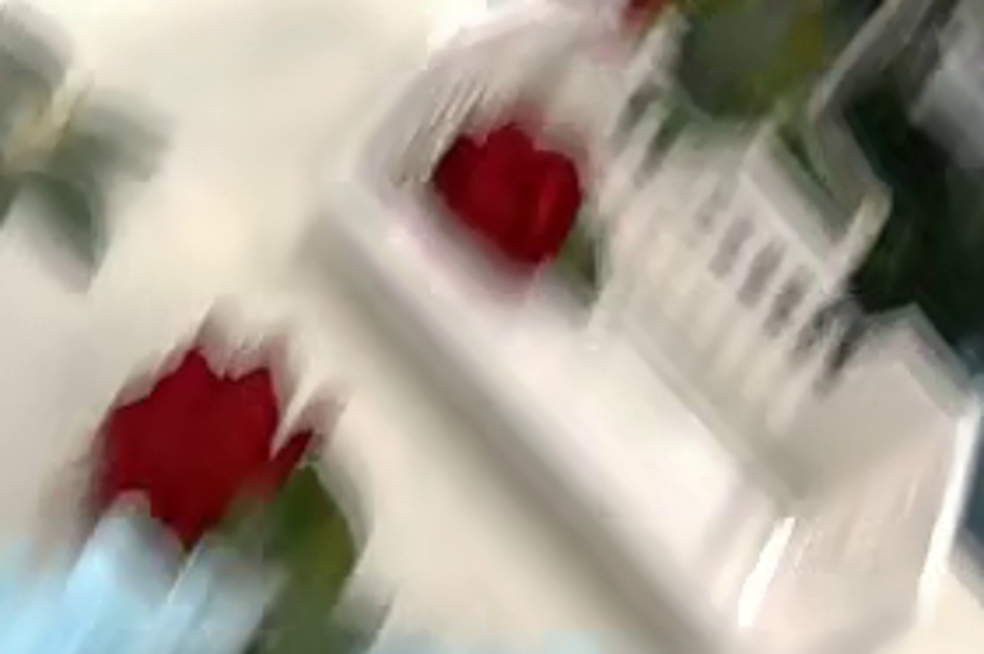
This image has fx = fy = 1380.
Operator: gripper aperture needed for the red rose at (523, 204)?
Robot: about 8.1 centimeters
